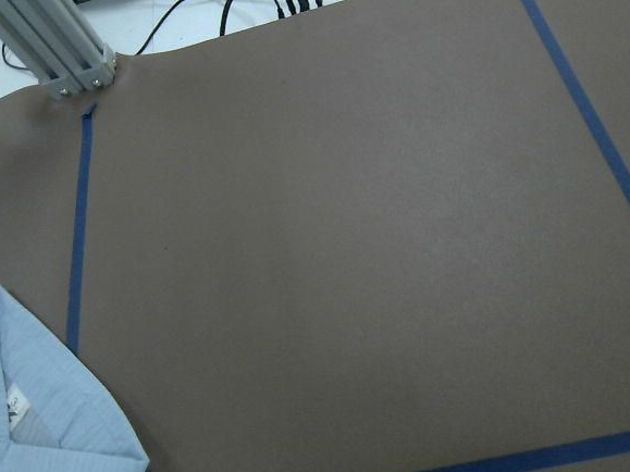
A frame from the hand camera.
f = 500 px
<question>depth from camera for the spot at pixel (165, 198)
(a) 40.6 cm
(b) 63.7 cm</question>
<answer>a</answer>
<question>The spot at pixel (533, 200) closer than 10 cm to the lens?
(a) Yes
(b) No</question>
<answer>b</answer>
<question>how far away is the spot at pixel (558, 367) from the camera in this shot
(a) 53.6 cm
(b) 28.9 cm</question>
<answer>b</answer>
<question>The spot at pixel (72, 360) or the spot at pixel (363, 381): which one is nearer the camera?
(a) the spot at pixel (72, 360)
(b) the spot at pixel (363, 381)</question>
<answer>b</answer>
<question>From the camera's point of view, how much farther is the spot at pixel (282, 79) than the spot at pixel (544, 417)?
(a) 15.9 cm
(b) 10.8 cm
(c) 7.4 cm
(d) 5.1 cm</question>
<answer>a</answer>
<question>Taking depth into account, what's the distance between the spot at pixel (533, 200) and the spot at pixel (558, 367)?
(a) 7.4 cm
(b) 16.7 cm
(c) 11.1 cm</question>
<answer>c</answer>
